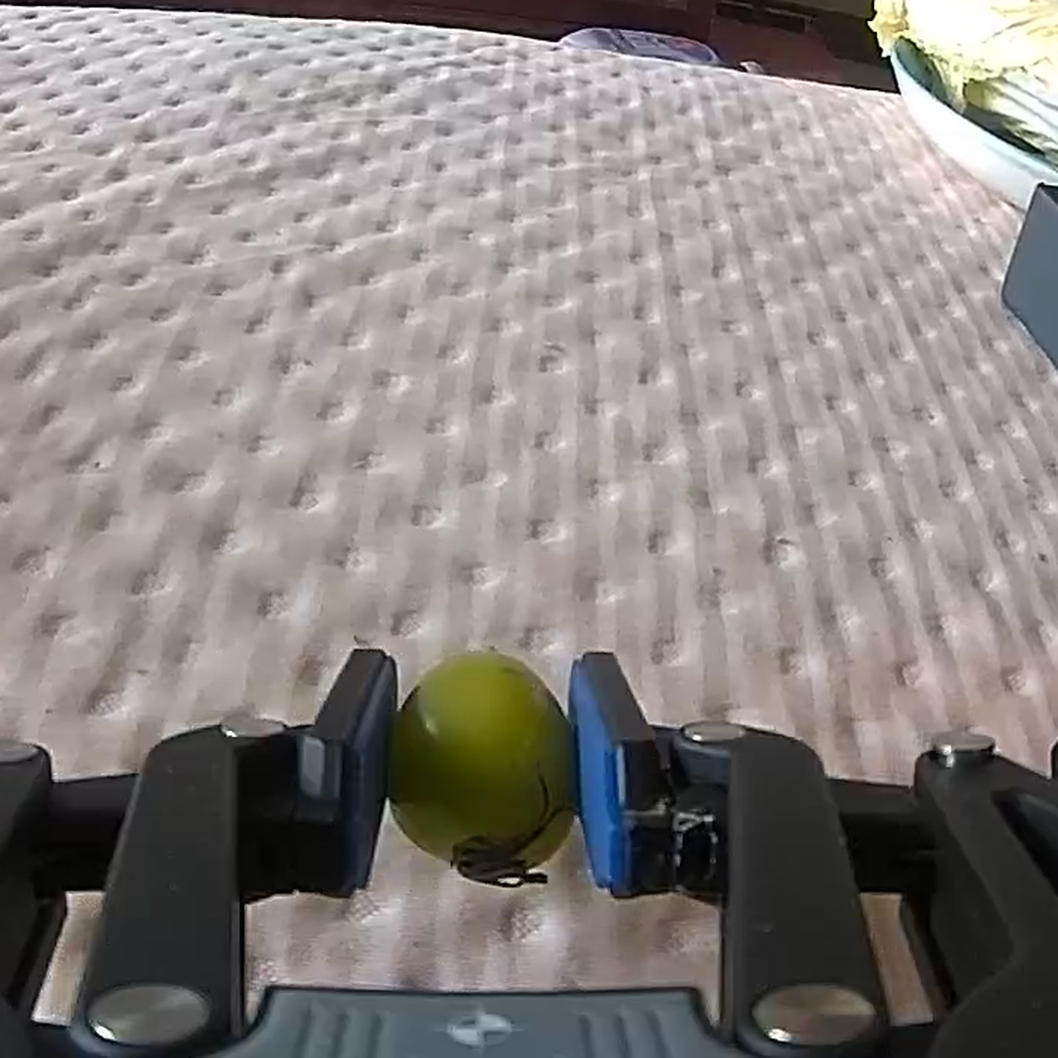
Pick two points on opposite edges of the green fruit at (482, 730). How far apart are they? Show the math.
Actual size ≈ 2.7 cm
Endpoints: (482, 651), (482, 858)
Size in pixels = 858 - 651 = 207 px
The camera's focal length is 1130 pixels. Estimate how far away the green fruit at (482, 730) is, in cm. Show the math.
Depth = focal length · actual size / size in pixels = 1130 · 2.7 / 207 = 14.7 cm
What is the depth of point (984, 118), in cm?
46.0
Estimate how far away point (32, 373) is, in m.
0.262
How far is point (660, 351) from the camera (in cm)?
29.7
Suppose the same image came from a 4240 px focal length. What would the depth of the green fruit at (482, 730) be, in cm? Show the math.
Depth = focal length · actual size / size in pixels = 4240 · 2.7 / 207 = 55.3 cm
